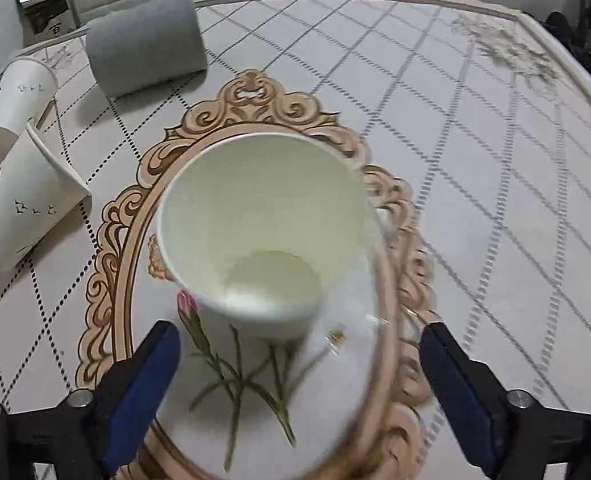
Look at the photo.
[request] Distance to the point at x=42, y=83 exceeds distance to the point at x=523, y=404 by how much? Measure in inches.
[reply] 7.6
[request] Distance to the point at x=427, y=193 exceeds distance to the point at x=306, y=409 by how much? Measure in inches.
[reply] 2.5
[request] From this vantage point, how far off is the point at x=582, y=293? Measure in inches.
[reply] 7.2
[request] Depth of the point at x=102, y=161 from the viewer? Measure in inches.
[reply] 9.8
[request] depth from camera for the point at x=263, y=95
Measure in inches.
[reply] 11.0
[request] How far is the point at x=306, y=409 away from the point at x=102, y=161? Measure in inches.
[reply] 9.3
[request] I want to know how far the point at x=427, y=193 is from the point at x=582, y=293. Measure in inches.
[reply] 5.5
